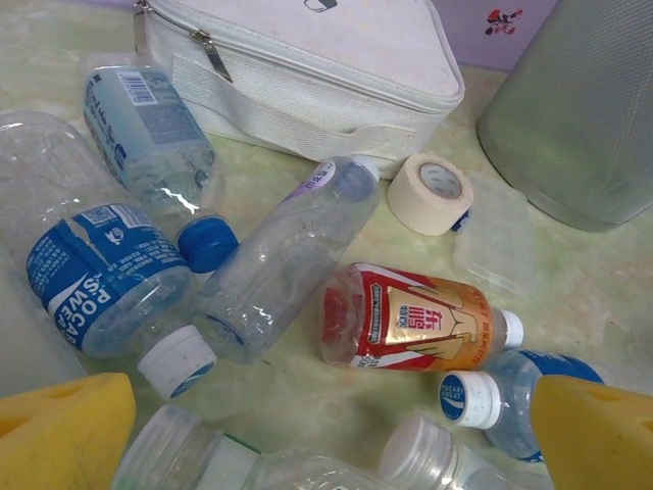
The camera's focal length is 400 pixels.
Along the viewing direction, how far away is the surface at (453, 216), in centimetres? About 33.5 centimetres
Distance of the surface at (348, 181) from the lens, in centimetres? About 27.1 centimetres
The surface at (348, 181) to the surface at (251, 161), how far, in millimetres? About 100 millimetres
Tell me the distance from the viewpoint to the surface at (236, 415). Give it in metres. About 0.214 metres
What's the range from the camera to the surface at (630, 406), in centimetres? About 7.2 centimetres
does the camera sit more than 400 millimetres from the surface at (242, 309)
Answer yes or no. No
